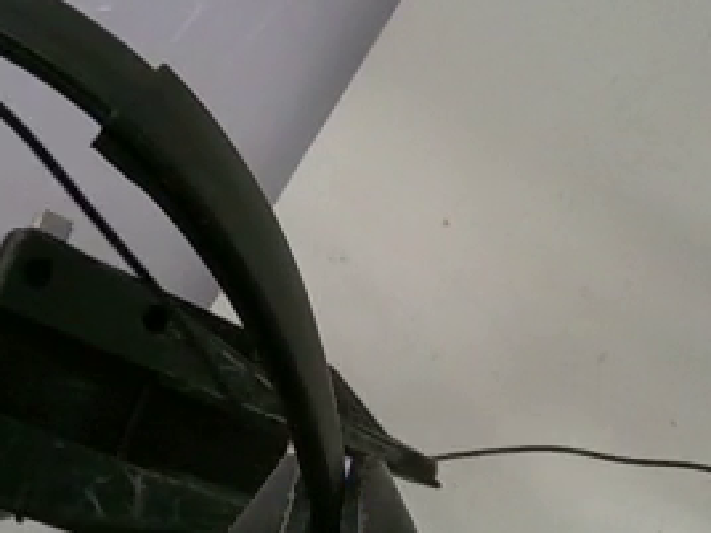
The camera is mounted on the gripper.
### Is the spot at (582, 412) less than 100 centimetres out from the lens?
Yes

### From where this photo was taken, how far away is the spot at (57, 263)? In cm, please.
About 27.3 centimetres from the camera.

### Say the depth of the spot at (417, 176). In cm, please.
The spot at (417, 176) sits about 78.9 centimetres away.

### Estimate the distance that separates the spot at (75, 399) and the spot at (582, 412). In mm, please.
Around 347 millimetres.

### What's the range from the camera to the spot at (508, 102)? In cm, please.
About 73.8 centimetres from the camera.

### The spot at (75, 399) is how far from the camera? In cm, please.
Maybe 27.8 centimetres.

